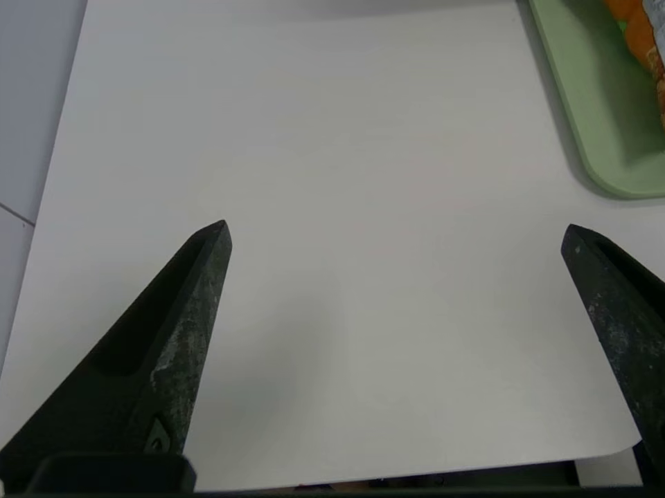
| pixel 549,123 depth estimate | 35.0 centimetres |
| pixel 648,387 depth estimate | 8.6 centimetres |
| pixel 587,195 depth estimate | 32.1 centimetres |
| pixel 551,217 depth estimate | 31.6 centimetres |
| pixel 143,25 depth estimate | 44.4 centimetres |
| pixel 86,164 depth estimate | 37.9 centimetres |
